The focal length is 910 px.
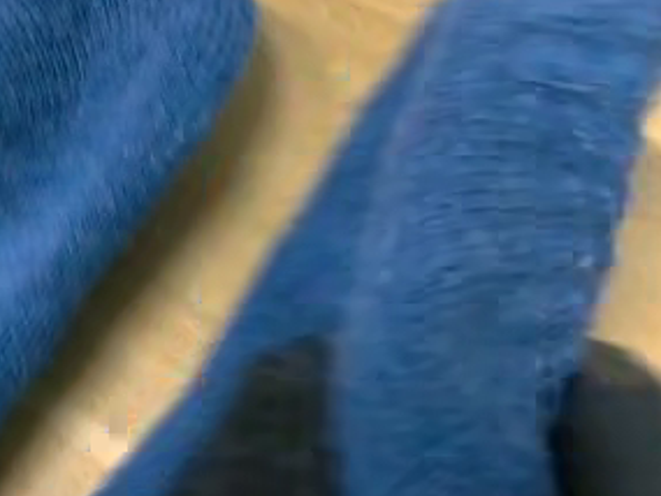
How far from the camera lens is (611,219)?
9.0 cm

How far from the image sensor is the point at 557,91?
9.2 cm

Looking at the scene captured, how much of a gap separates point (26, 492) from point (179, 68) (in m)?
0.054

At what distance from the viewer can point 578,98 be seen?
0.302 ft

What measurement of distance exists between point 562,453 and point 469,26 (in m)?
0.050

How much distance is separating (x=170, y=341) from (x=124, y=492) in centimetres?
2.6

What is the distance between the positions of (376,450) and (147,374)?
42 millimetres

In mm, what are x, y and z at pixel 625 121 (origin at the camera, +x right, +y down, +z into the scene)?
(30, -13, 93)

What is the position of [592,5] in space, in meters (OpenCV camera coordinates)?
(0.028, -0.026, 0.098)

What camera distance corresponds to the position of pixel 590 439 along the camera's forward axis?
0.229ft

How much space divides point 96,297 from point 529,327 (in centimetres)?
5.7

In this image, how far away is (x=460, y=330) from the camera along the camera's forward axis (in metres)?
0.078

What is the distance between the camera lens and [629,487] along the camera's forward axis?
64 millimetres

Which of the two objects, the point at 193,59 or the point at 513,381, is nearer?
the point at 513,381

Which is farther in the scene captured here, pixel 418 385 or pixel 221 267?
pixel 221 267

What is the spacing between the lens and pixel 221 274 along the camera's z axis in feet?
0.369

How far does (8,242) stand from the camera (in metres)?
0.110

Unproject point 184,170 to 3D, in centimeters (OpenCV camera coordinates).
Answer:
(-1.9, -1.0, 11.9)

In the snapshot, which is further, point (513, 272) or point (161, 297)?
point (161, 297)

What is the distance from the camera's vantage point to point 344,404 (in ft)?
0.254
